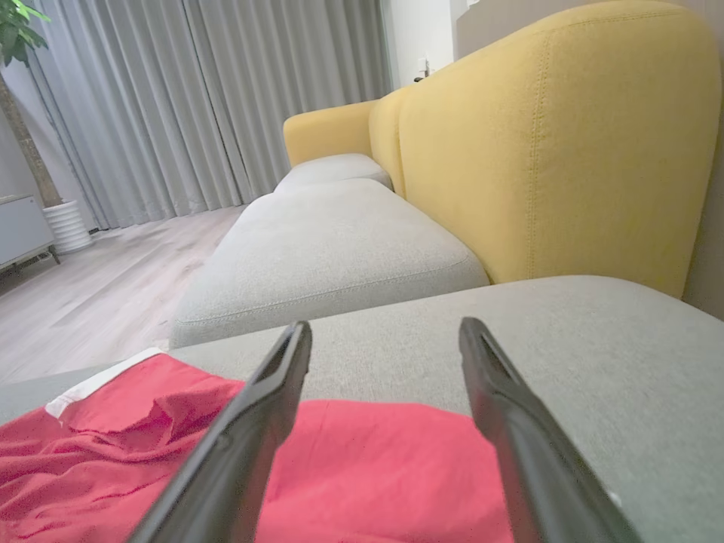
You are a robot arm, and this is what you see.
Operator: Estimate the distance from the camera to the surface at (33, 308). Measure in millimeters. Answer in a sentence.
Robot: Measured from the camera, the surface at (33, 308) is 1840 mm away.
Operator: From this vantage point, how far off is the shorts near (365, 467), in millimeters? Answer in a sentence.
Robot: By my estimate, the shorts near (365, 467) are 203 mm from the camera.
Operator: Say the depth of the surface at (39, 157). Measure in millimeters. Answer in a sentence.
Robot: In this image, the depth of the surface at (39, 157) is roughly 2777 mm.
